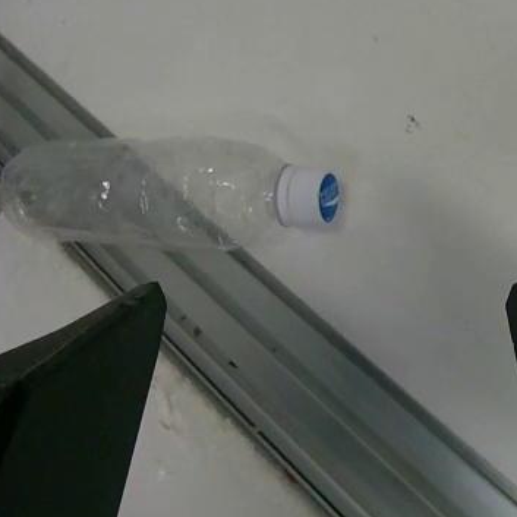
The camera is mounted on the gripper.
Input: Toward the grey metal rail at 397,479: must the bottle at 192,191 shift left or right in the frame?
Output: Right.
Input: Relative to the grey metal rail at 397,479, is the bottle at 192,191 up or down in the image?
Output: Up.
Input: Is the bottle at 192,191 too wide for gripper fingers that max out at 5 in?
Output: No.
